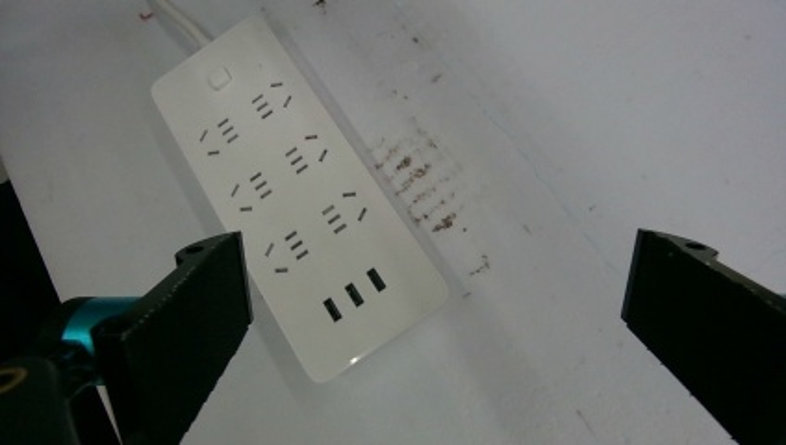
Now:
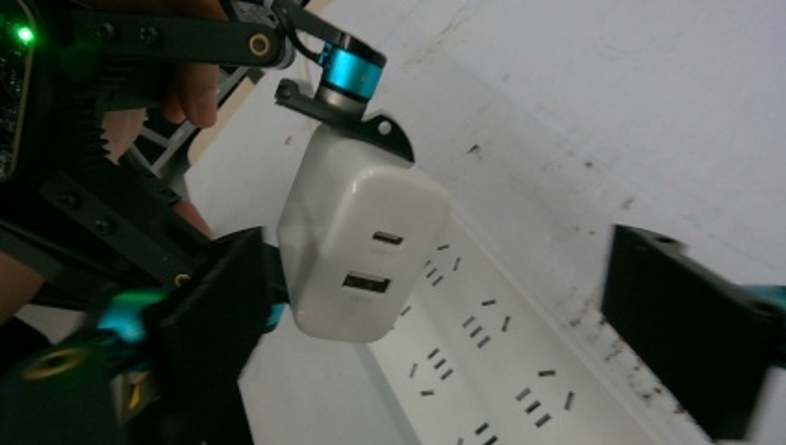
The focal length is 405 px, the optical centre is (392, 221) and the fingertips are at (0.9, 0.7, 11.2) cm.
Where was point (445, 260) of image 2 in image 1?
[277, 97]
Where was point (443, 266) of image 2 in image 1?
[275, 101]
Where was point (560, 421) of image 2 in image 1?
[353, 229]
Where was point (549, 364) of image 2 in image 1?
[352, 188]
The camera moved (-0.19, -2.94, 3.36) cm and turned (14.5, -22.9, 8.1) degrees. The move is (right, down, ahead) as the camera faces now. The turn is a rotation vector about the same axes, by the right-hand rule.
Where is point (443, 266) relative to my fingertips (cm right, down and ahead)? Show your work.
In image 1: (275, 101)
Lens distortion: small
With the camera's turn undone = (275, 101) rotated by (-14.5, 22.9, -8.1) degrees = (434, 215)
Shift in y = 215 - 266 = -51 px
Pixels from centre = 215 - 221 = -6 px
Depth = (focal length * move down - pixels from centre * move ahead) / shift = (405 * (-2.94) - (-6) * 3.36) / (-51) = (-1190.7 - (-20.16)) / (-51) = -1170.54 / (-51) = 23.0 cm
Right of the camera = (x - centre x) * depth / focal length = (443 - 392) * 23.0 / 405 = 2.9 cm
Down from the camera = (y - centre y) * depth / focal length = (266 - 221) * 23.0 / 405 = 2.6 cm
From the fingertips = (right, down, depth) - fingertips = (2.9, 2.6, 23.0) - (0.9, 0.7, 11.2) = (2.0, 1.9, 11.8) cm
If I closed now, would that point be between the fingertips? no
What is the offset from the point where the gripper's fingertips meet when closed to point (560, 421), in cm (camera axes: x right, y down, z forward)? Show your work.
In image 1: (353, 229)
Lens distortion: small
With the camera's turn undone = (353, 229) rotated by (-14.5, 22.9, -8.1) degrees = (531, 332)
Shift in y = 332 - 421 = -89 px
Pixels from centre = 332 - 221 = 111 px
Depth = (focal length * move down - pixels from centre * move ahead) / shift = (405 * (-2.94) - 111 * 3.36) / (-89) = (-1190.7 - 372.96) / (-89) = -1563.66 / (-89) = 17.6 cm
Right of the camera: about 7.4 cm
Down from the camera: about 8.7 cm
From the fingertips = (right, down, depth) - fingertips = (7.4, 8.7, 17.6) - (0.9, 0.7, 11.2) = (6.5, 8.0, 6.4) cm
If I closed now, would that point be between the fingertips? no
